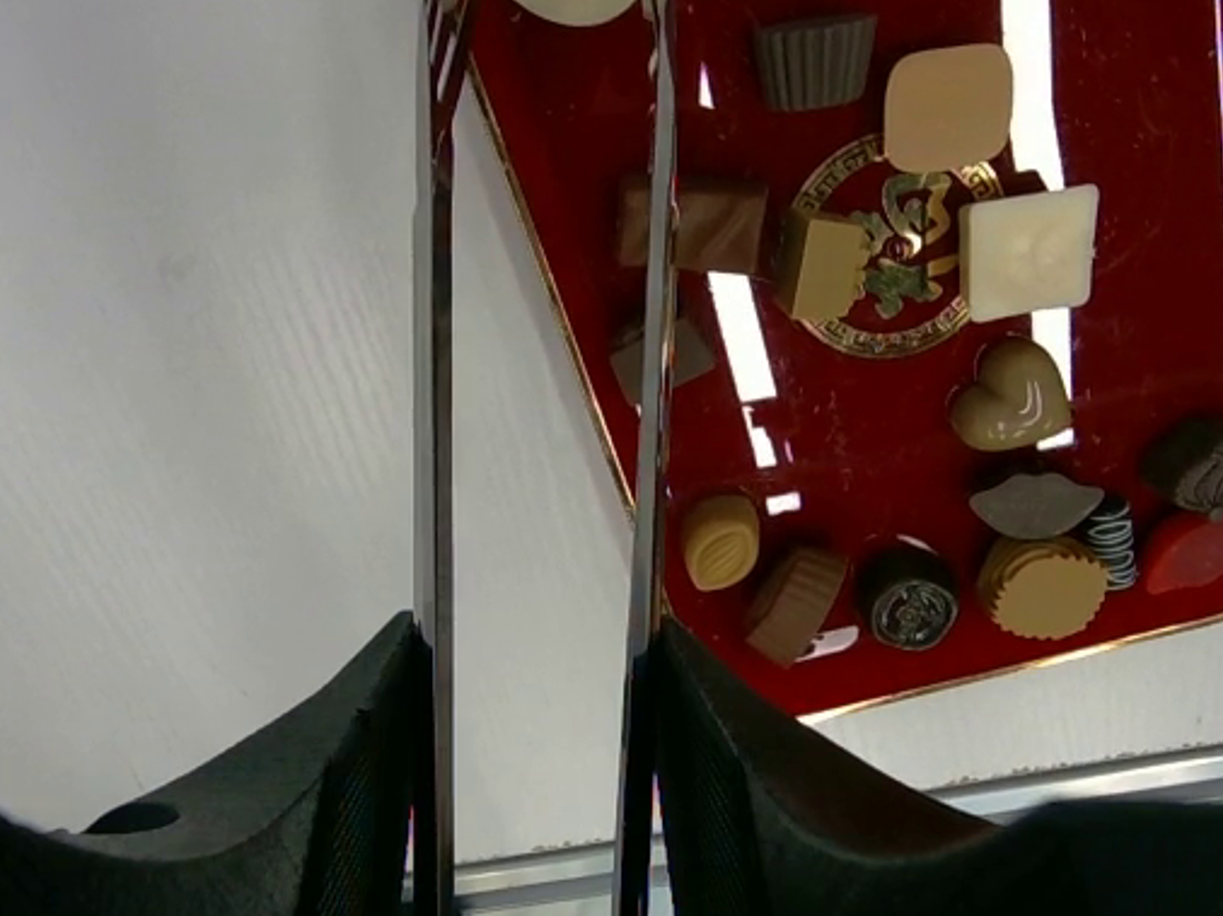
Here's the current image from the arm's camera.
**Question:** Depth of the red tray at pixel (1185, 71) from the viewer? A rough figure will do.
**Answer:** Approximately 211mm

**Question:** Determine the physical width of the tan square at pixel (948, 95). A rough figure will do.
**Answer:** Approximately 27mm

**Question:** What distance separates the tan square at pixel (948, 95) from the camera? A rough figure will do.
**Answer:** Approximately 206mm

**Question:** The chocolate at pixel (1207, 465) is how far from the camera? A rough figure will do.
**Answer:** Approximately 235mm

